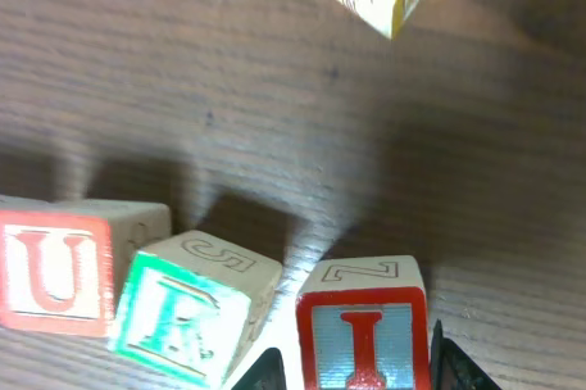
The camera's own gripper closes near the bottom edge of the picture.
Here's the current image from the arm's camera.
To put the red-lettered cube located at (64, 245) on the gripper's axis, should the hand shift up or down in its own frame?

Up.

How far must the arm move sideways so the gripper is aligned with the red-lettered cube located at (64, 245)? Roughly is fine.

Left by 7 centimetres.

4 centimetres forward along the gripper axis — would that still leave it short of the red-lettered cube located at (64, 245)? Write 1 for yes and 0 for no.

0

